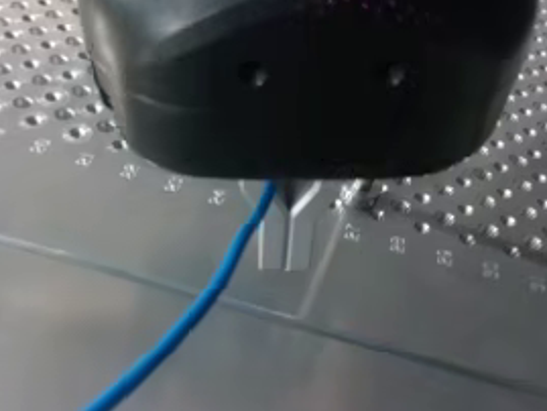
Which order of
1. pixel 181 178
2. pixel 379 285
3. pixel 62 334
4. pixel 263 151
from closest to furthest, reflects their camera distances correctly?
pixel 263 151 < pixel 62 334 < pixel 379 285 < pixel 181 178

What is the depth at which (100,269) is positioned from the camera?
8.82 inches

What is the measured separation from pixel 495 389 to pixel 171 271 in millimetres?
124

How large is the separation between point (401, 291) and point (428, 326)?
1.7cm

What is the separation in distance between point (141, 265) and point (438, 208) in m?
0.14

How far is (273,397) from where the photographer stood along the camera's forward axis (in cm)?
20.2

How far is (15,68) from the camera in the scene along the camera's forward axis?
0.984 ft

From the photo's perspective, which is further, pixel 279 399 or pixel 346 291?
pixel 346 291

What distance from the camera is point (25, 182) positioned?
9.74 inches

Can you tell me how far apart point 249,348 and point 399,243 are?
0.09 meters

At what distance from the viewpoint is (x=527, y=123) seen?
35.9 cm

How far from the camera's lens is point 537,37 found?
17.43 inches

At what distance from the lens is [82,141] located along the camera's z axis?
0.27m

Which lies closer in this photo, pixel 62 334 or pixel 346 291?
pixel 62 334

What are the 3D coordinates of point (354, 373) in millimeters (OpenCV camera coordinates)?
(28, 59, 216)

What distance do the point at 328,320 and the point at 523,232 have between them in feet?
0.38

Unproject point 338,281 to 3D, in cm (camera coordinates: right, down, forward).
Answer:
(2.6, 3.0, 24.4)

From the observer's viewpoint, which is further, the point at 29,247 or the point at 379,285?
the point at 379,285

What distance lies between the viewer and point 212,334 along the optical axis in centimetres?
21.4

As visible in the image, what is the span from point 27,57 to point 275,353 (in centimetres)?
19.9

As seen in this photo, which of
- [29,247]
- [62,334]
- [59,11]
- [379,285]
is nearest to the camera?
[62,334]

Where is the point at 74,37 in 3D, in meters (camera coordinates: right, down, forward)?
(-0.107, -0.090, 0.330)

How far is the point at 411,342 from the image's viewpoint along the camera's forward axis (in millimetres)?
230
